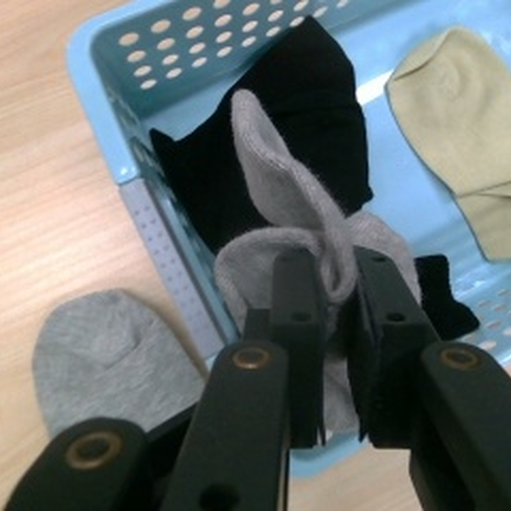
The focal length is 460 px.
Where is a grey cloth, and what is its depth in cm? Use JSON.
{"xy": [113, 367], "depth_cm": 25.9}
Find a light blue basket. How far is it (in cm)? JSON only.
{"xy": [160, 54], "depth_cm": 22.4}
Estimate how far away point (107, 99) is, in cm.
18.7
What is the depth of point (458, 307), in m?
0.255
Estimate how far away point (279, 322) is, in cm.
7.9
